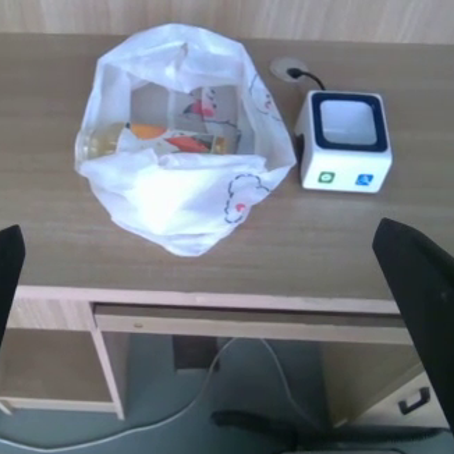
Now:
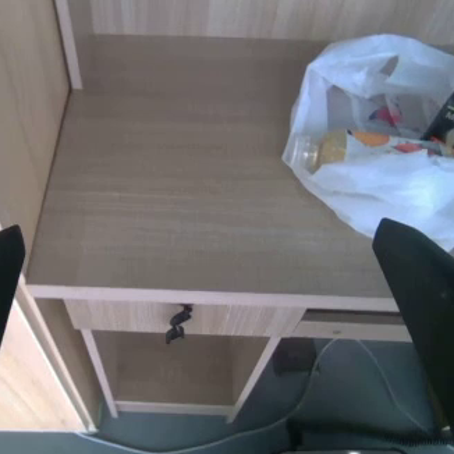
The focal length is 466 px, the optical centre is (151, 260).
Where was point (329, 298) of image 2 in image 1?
[84, 290]
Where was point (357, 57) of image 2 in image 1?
[149, 49]
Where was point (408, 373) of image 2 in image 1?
[307, 370]
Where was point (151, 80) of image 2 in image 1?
out of view
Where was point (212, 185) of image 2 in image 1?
[4, 180]
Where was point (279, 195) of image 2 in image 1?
[67, 189]
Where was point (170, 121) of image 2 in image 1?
out of view
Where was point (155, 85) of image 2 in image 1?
out of view
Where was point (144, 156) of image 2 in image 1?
out of view
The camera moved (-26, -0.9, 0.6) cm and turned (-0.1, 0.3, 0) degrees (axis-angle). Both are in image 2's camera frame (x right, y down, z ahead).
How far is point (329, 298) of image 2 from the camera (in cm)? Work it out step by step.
In image 1: (84, 290)
Lens distortion: small
Corrected for the turn = (84, 290) rotated by (0.1, -0.3, 0) degrees = (82, 289)
Parallax in x = 82 - 329 = -247 px
Pixels from centre = 82 - 151 = -69 px
Depth = (focal length * move right - pixels from centre * move ahead) / parallax = (466 * (-26) - (-69) * 0.6) / (-247) = (-12116 - (-41.4)) / (-247) = -12074.6 / (-247) = 48.9 cm
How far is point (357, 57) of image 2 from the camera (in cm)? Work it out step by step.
In image 1: (149, 49)
Lens distortion: small
Corrected for the turn = (149, 49) rotated by (0.1, -0.3, 0) degrees = (147, 48)
Parallax in x = 147 - 357 = -210 px
Pixels from centre = 147 - 151 = -4 px
Depth = (focal length * move right - pixels from centre * move ahead) / parallax = (466 * (-26) - (-4) * 0.6) / (-210) = (-12116 - (-2.4)) / (-210) = -12113.6 / (-210) = 57.7 cm
